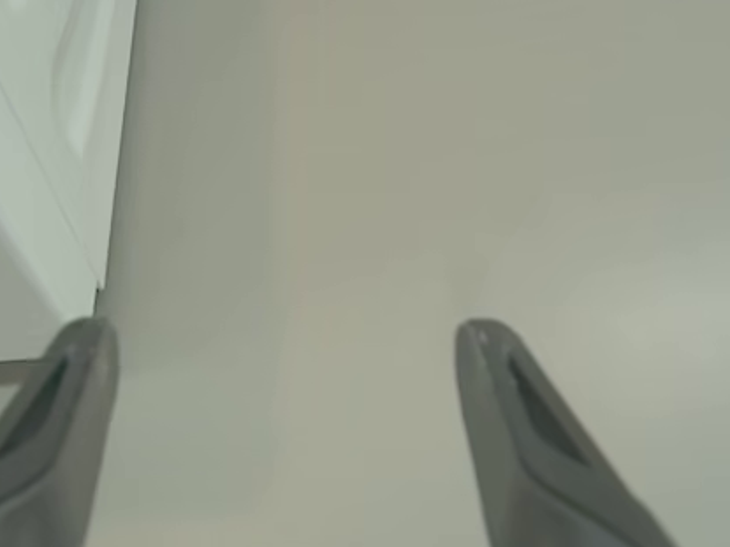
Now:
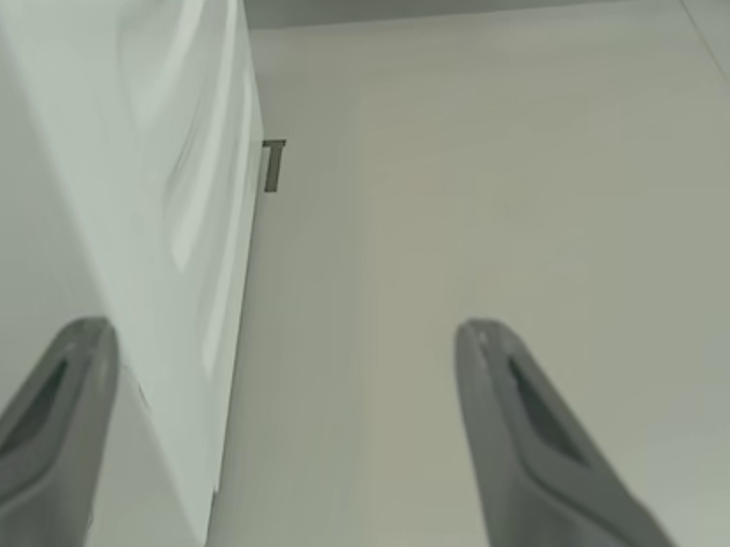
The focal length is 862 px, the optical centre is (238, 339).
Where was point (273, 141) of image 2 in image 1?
out of view
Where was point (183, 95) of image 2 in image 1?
out of view
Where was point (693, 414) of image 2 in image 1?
[645, 171]
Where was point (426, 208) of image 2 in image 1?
out of view
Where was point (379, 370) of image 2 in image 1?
[289, 144]
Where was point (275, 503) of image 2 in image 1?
[172, 300]
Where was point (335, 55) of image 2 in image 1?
out of view
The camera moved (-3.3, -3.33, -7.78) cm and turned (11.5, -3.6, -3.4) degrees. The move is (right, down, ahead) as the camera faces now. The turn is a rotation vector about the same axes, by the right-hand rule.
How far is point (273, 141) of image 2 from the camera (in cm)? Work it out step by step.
Match in image 1: out of view, so can't triangulate
Estimated depth ≈ 89.6 cm
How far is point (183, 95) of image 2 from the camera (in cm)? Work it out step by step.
Match in image 1: out of view, so can't triangulate
Estimated depth ≈ 51.7 cm
